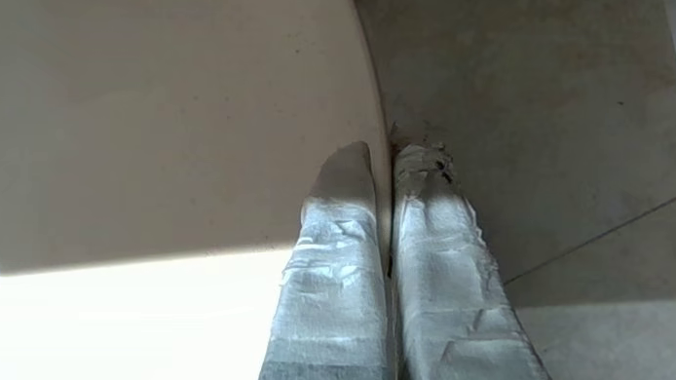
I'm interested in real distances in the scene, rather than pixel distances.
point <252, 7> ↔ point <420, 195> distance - 0.067 m
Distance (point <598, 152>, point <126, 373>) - 0.546 m
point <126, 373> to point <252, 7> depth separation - 0.033 m
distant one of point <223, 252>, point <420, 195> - Point <223, 252>
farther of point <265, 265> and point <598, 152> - Point <598, 152>
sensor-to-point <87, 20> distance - 0.173 m
